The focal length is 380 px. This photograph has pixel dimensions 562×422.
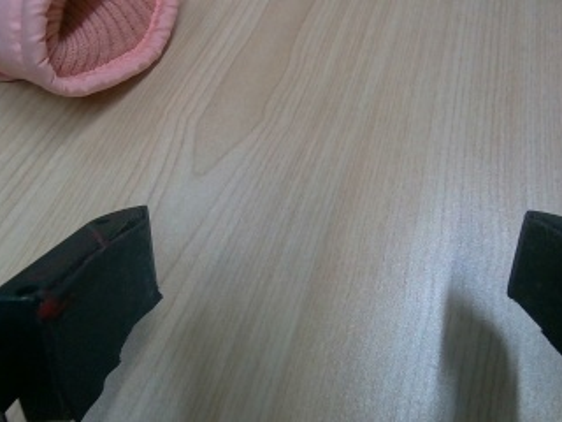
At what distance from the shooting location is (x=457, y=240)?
114mm

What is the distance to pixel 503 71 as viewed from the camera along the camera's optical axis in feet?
0.492

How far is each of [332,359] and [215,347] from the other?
0.032 m

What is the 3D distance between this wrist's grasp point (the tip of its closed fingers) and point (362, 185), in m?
0.024

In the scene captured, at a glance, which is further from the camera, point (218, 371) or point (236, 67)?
point (236, 67)

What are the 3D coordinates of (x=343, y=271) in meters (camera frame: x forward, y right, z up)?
(0.111, 0.018, -0.018)

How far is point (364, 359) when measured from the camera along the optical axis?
99mm

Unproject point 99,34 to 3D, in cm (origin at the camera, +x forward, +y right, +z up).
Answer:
(14.5, -6.8, 6.6)

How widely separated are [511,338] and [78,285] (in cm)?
10.4

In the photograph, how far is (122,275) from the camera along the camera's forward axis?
76 millimetres

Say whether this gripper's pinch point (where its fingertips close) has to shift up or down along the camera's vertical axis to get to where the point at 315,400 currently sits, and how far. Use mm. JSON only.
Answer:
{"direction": "down", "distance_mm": 40}

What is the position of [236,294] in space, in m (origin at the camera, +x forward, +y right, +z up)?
(0.110, -0.013, -0.024)

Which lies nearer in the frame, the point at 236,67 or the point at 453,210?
the point at 453,210

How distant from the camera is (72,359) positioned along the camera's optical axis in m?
0.063

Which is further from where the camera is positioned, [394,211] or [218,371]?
[394,211]

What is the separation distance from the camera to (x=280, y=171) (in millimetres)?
131

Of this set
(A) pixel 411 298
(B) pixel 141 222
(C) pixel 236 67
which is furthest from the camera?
(C) pixel 236 67

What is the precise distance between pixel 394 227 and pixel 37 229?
114mm

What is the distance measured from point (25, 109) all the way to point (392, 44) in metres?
0.152

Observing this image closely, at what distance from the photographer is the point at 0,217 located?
128mm

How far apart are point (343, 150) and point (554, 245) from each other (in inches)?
2.94

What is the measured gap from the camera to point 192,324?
10.6cm

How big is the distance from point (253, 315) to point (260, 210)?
34mm

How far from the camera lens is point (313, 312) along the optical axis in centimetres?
10.6

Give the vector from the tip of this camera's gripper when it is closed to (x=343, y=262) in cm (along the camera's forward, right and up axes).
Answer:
(0.0, 0.4, -0.8)

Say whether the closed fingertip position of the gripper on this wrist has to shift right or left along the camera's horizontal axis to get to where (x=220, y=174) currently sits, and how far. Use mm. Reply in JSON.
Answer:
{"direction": "left", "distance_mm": 35}

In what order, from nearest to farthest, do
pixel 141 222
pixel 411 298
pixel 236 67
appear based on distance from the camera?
pixel 141 222 < pixel 411 298 < pixel 236 67
